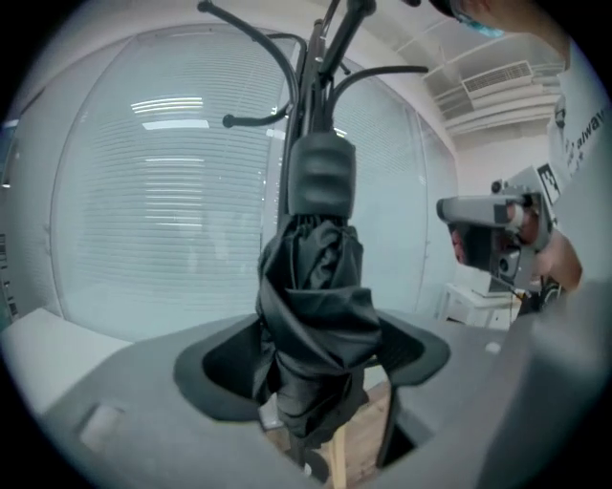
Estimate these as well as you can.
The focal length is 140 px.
Question: What is the depth value of the spot at pixel [231, 147]? (Unit: cm)
Answer: 42.7

Question: What is the depth value of the spot at pixel [237, 153]? (Unit: cm)
Answer: 43.8

Question: What is the depth value of the spot at pixel [196, 254]? (Unit: cm)
Answer: 41.6

Question: What is the depth value of the spot at pixel [251, 229]? (Unit: cm)
Answer: 48.3

Question: What is the depth value of the spot at pixel [245, 153]? (Unit: cm)
Answer: 44.8

Question: What is the depth value of the spot at pixel [431, 192]? (Unit: cm)
Answer: 108.5

Question: What's the depth of the spot at pixel [336, 194] in this frame? (Unit: cm)
Answer: 8.1

